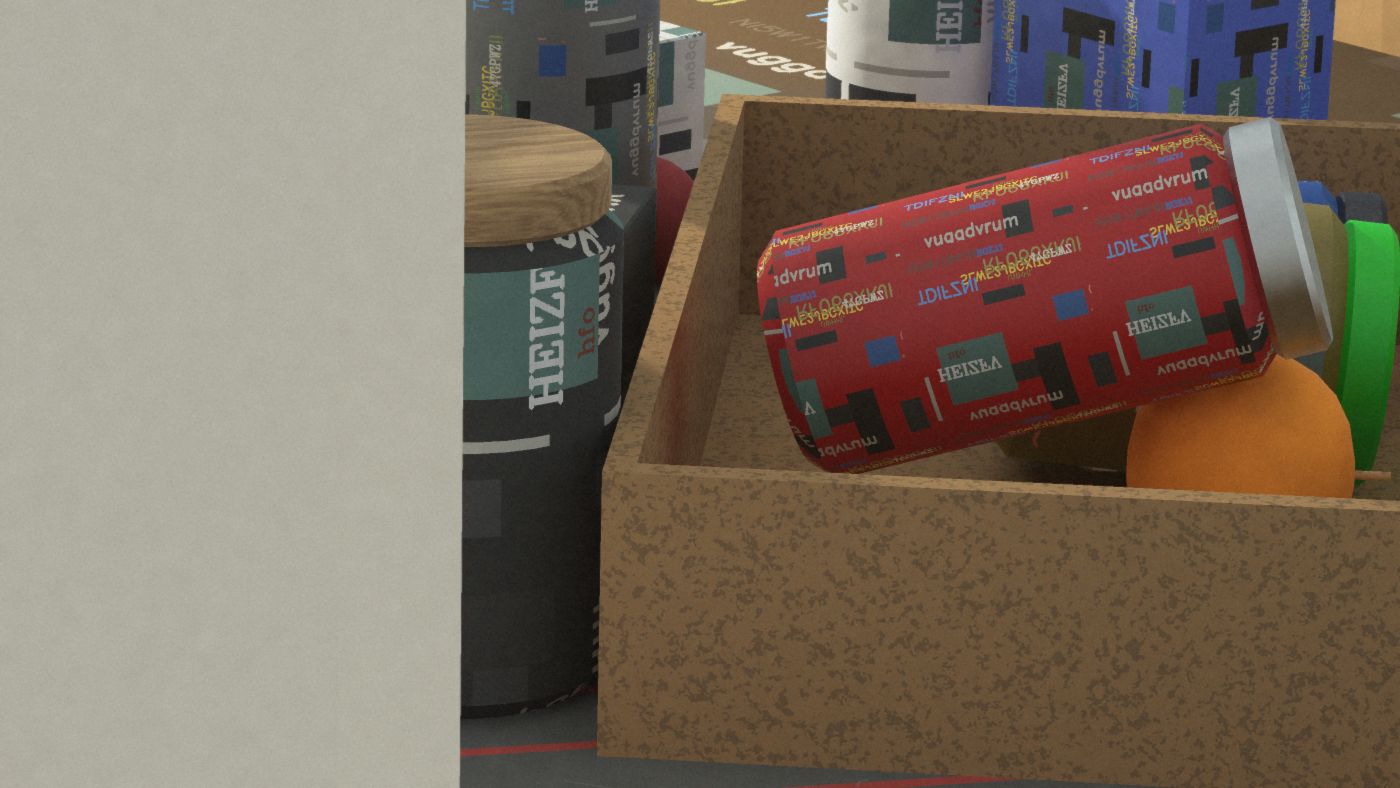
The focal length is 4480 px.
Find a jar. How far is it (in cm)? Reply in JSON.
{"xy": [1041, 296], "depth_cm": 116.7}
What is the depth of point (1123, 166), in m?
1.18
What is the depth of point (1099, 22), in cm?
148.5
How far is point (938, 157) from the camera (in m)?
1.45
